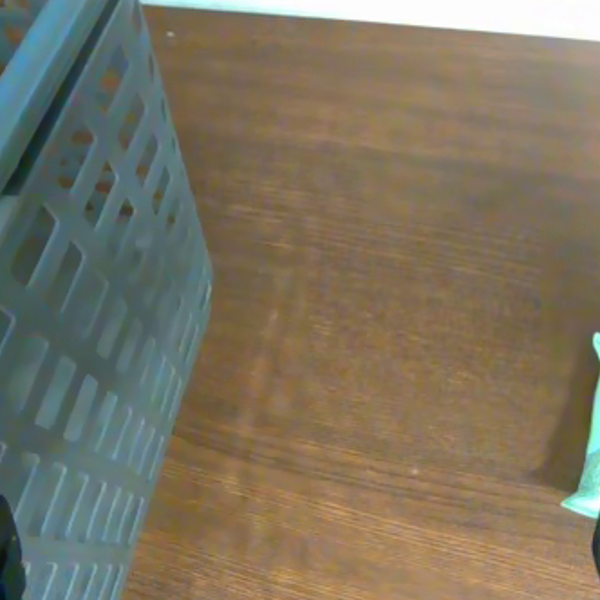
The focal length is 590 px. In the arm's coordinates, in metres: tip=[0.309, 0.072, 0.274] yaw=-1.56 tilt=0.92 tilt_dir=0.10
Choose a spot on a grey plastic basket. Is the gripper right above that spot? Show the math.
Grey plastic basket: pixel (2, 353)
Going straight down, the gripper lands at: (365, 584)
Error right in the image ~ -0.102 m
Error up in the image ~ 0.057 m
Image right, in the arm's axes = (cos(yaw), sin(yaw)) = (cos(-1.56), sin(-1.56)) = (0.011, -1.000)
Image up, in the arm's axes = (-sin(yaw), cos(yaw)) = (1.000, 0.011)
Move = error right * image right + error up * image up = -0.102 * (0.011, -1.000) + 0.057 * (1.000, 0.011) = (0.056, 0.103) m
New position = tip + move = (0.309, 0.072) + (0.056, 0.103) = (0.365, 0.175) m
Distance to move = sqrt(0.056**2 + 0.103**2) = 0.117 m
Lined up (within 0.02 m)? 0.117 >= 0.02, so no
